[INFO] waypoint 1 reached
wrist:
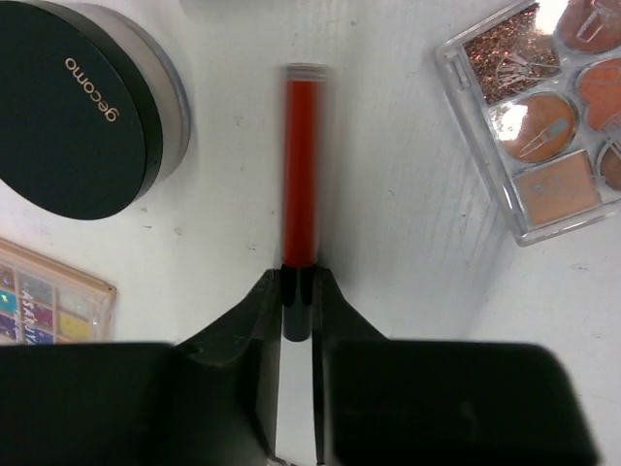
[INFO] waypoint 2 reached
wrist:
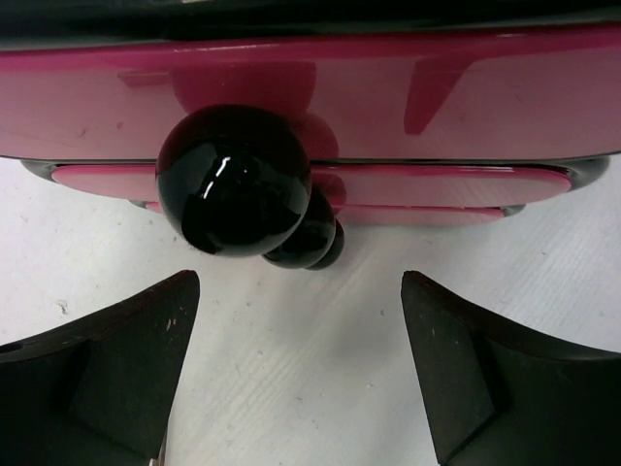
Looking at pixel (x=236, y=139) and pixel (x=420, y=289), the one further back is pixel (x=420, y=289).
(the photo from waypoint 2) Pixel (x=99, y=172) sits 5 inches from the camera.
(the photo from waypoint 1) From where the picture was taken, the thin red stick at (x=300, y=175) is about 5 inches away.
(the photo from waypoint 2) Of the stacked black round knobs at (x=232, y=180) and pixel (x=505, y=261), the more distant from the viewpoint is pixel (x=505, y=261).
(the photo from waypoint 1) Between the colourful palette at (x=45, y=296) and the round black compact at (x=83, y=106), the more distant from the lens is the colourful palette.
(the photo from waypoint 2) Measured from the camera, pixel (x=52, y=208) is 10 inches away.
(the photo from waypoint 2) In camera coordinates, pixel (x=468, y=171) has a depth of 4 inches.
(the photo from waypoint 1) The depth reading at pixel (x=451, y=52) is 4 inches.
